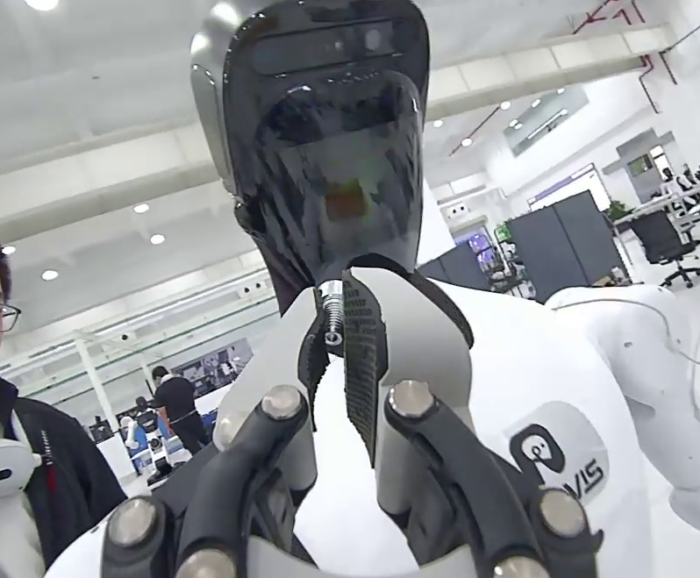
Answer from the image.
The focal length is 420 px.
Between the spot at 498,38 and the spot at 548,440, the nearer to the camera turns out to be the spot at 548,440.
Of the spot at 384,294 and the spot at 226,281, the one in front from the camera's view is the spot at 384,294.
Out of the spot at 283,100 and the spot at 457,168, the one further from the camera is the spot at 457,168.
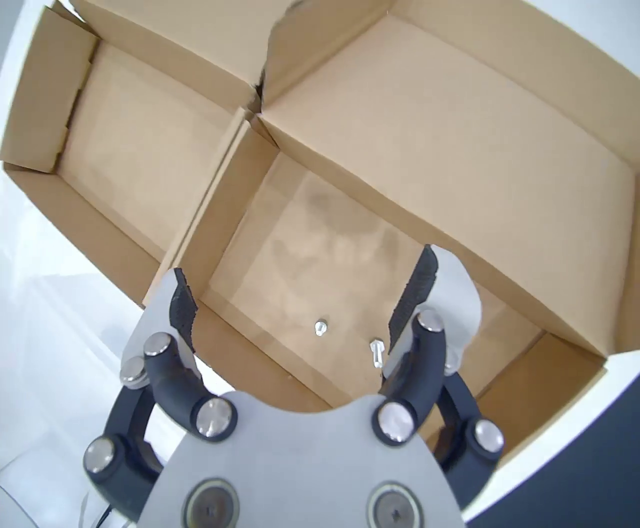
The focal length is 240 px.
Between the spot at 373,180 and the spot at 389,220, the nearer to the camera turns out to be the spot at 373,180.
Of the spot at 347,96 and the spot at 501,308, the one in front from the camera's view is the spot at 347,96.
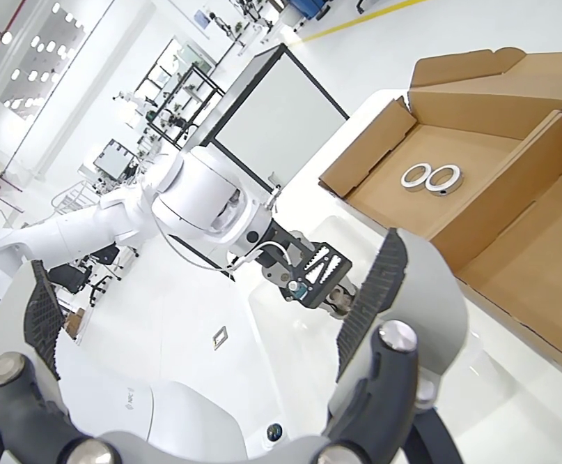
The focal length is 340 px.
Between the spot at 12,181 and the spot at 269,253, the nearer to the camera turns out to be the spot at 269,253.
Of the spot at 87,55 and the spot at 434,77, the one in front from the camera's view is the spot at 434,77.
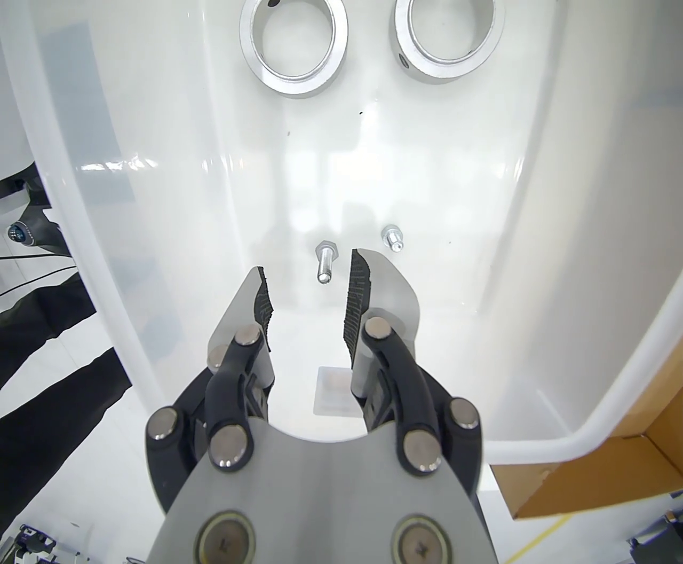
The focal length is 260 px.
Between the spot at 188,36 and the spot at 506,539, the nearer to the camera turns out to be the spot at 188,36.
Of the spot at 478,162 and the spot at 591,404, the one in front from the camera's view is the spot at 591,404.
